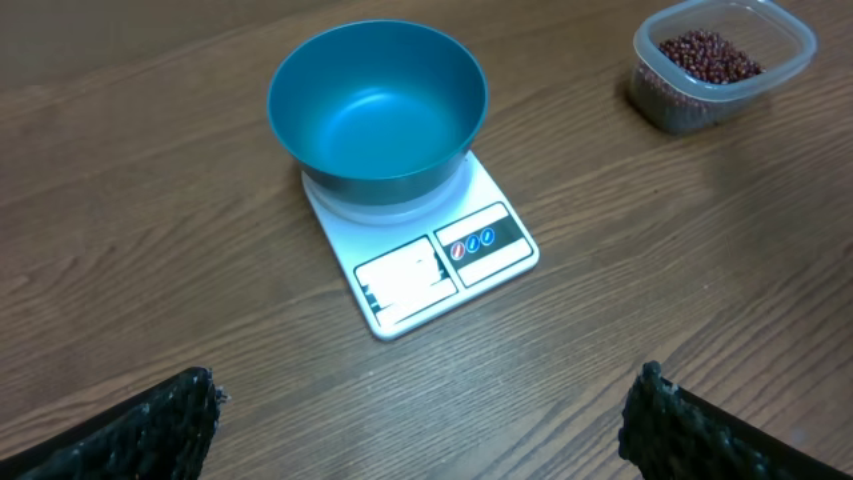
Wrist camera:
The off-center distance of the blue bowl at (377, 107) from the gripper centerline is 46mm to the left.
The gap between the jaw tips and the white scale at (447, 259) is about 260mm.
The forward offset of the blue bowl at (377, 107) from the gripper's fingertips along the tool axis is 343mm.
